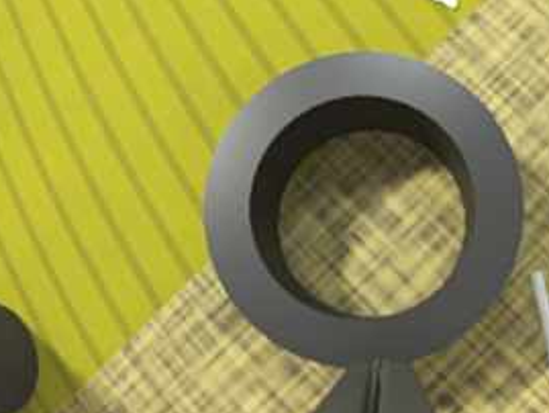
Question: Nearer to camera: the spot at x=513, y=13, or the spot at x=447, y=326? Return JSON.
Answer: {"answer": "spot at x=447, y=326"}

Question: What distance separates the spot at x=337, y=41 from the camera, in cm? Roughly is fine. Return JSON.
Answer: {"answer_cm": 27}

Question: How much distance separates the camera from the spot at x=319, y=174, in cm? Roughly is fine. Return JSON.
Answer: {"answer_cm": 26}

